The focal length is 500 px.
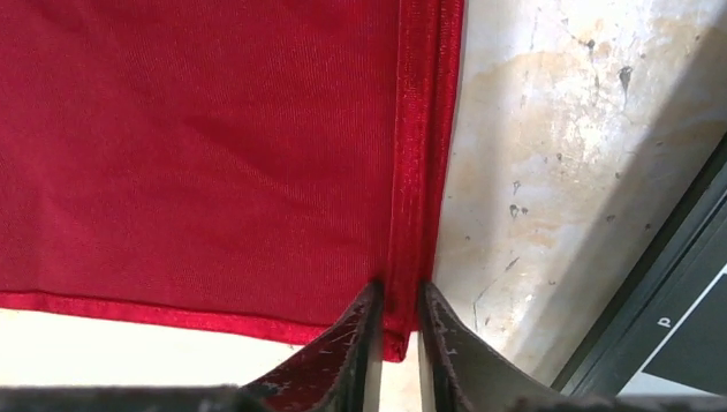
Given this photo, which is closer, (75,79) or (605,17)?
(605,17)

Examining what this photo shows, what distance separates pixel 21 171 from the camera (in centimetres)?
15.5

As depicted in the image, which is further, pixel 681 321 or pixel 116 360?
pixel 116 360

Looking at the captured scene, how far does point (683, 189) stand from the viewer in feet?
0.378

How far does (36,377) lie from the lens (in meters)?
0.214

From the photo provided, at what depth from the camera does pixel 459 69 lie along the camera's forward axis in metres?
0.113

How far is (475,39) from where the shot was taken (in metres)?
0.109

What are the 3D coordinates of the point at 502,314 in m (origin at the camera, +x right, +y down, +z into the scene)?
(0.043, 0.033, 0.147)

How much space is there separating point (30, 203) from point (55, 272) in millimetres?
27

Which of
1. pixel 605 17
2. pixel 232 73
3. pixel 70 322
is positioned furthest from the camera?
pixel 70 322

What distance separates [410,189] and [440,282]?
34 millimetres

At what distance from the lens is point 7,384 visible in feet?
0.725

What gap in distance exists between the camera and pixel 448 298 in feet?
0.487

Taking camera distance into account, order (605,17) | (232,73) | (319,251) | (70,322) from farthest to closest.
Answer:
(70,322) > (319,251) > (232,73) > (605,17)

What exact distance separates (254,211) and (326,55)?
50 mm

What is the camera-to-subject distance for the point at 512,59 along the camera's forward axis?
0.109 meters

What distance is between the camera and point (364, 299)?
0.124 m

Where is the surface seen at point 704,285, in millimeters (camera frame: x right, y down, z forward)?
(78, 18, 105)

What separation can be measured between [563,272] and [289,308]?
0.085 m

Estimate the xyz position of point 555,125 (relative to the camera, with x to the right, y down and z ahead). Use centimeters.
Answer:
(4.6, -1.9, 11.4)

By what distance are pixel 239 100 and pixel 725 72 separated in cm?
11.2

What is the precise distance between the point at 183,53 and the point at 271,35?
2.3 centimetres

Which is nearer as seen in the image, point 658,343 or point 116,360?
point 658,343
